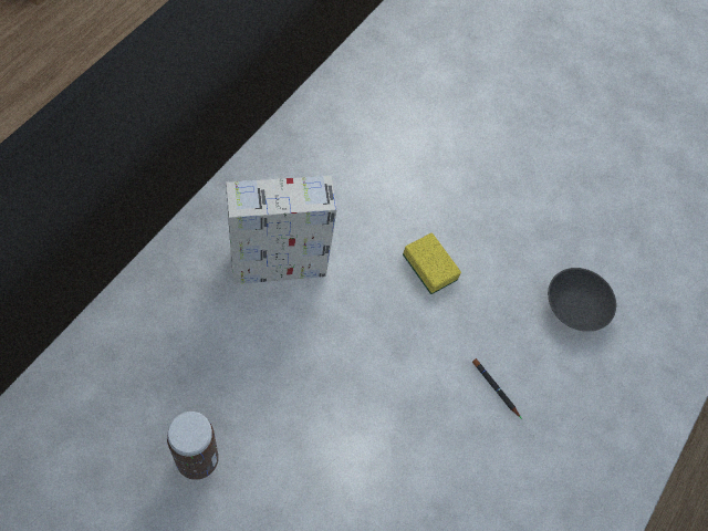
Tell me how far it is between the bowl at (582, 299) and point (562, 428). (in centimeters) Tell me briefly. It comes to 24 cm.
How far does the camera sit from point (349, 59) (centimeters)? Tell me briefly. 157 cm from the camera.
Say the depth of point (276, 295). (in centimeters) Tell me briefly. I'd say 132 cm.
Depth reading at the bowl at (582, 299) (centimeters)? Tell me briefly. It's about 137 cm away.
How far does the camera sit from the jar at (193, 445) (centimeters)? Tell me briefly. Roughly 104 cm.
